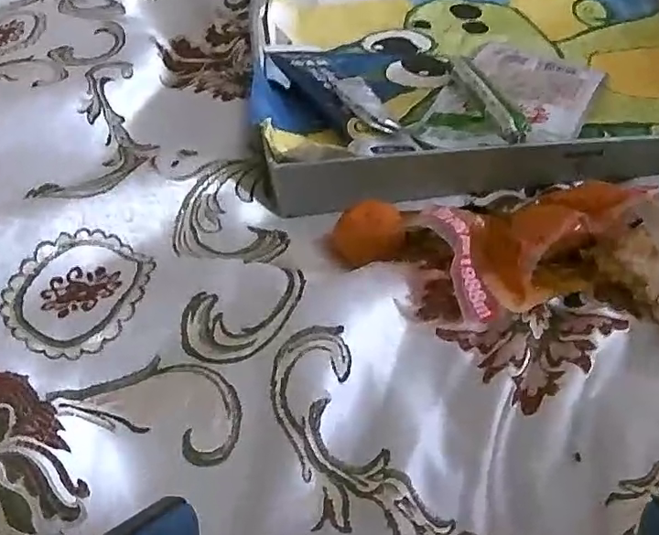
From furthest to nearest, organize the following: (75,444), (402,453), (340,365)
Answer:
(340,365)
(402,453)
(75,444)

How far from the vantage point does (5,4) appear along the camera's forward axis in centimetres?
49.8

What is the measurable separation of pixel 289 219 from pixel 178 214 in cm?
5.8

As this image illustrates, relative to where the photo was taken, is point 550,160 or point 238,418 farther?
point 550,160

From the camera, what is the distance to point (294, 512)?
0.209 metres

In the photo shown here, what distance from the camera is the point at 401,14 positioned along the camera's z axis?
523mm

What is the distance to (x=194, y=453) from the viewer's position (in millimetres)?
226

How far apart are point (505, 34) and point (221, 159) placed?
0.262 meters

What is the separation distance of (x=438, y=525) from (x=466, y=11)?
17.17 inches

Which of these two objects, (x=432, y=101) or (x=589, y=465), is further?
(x=432, y=101)

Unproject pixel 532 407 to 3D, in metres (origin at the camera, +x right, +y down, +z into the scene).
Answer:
(0.076, 0.052, 0.246)

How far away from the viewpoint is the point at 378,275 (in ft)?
0.940

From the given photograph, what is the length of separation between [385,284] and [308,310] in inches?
1.43

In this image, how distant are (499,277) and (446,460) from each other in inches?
3.63

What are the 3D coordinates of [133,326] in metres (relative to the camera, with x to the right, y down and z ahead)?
(-0.079, 0.022, 0.266)

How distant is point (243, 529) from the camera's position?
0.204 metres

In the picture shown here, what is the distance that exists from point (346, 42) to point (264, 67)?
91mm

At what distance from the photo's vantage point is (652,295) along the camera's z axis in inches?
10.67

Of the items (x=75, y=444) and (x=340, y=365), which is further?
(x=340, y=365)

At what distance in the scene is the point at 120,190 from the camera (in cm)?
33.2

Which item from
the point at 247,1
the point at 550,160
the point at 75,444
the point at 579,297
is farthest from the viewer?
the point at 247,1

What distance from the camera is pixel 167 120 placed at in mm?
420

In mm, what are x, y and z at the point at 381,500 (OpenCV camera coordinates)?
(16, 75, 211)
